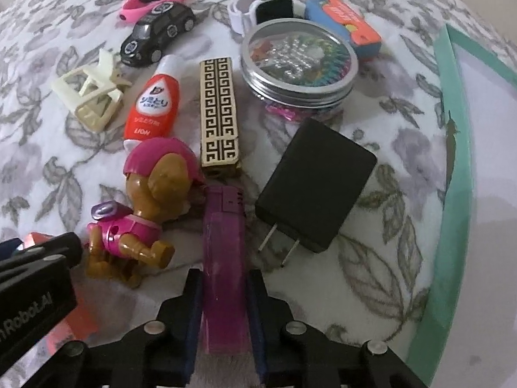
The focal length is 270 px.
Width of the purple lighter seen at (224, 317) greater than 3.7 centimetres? no
